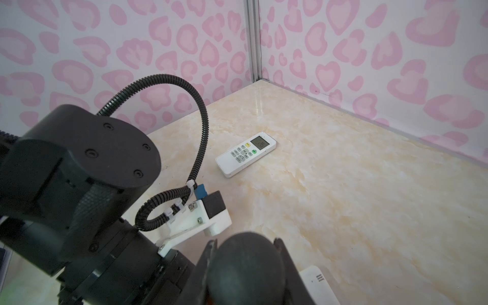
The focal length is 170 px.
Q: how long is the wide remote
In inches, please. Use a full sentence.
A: The estimate for the length of the wide remote is 5.2 in.
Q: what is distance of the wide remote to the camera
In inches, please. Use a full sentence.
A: The depth of the wide remote is 14.4 in.
